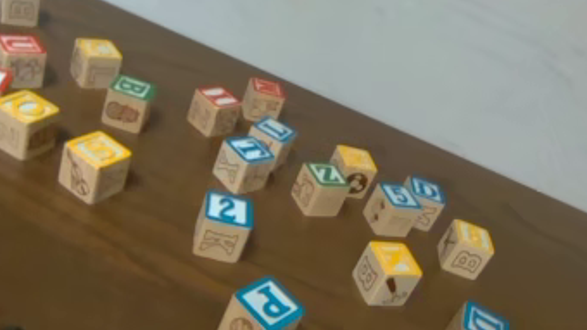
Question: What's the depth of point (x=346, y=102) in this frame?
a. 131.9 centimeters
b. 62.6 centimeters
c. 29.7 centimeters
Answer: b.

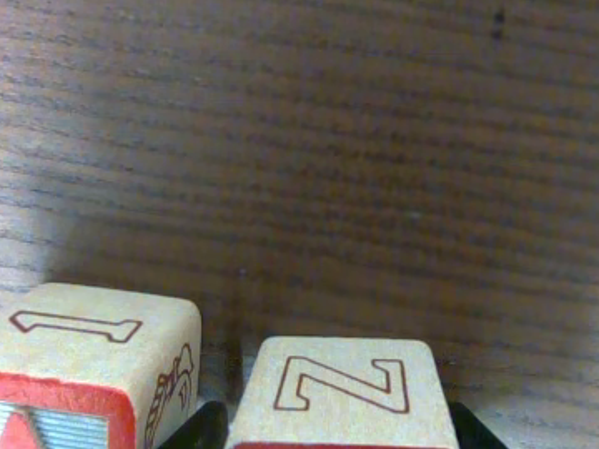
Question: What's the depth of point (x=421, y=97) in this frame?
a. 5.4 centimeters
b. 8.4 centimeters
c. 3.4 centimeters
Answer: b.

